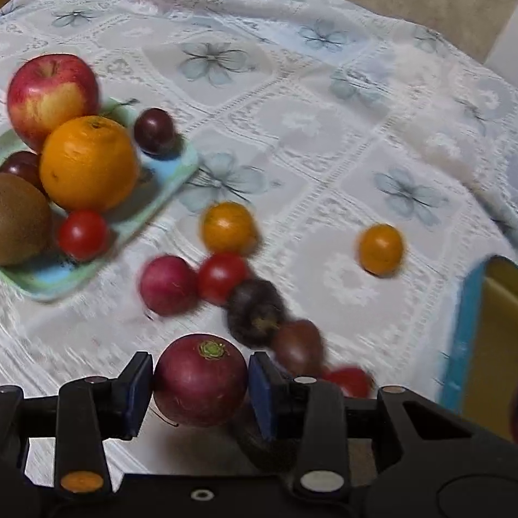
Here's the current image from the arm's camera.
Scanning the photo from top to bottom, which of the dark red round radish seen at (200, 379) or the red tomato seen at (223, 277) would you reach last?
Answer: The dark red round radish.
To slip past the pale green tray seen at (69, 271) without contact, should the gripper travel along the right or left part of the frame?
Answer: Right.
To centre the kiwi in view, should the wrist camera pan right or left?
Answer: Left.
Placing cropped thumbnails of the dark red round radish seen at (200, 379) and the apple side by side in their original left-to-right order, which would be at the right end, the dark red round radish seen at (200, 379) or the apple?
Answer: The dark red round radish.
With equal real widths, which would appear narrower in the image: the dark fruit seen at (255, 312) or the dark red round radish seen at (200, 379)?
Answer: The dark fruit.
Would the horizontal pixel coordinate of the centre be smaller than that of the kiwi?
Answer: No.
